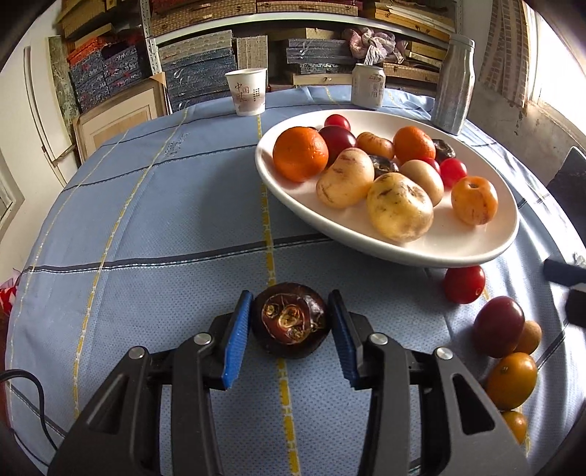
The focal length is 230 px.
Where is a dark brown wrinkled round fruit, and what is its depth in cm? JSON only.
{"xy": [289, 321], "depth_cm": 9.9}
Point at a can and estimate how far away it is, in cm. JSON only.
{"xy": [369, 80], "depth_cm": 31.3}
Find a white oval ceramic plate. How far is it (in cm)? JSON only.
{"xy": [452, 243], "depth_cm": 13.5}
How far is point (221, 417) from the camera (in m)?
0.087
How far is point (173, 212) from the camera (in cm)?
18.7
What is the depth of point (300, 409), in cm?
9.0
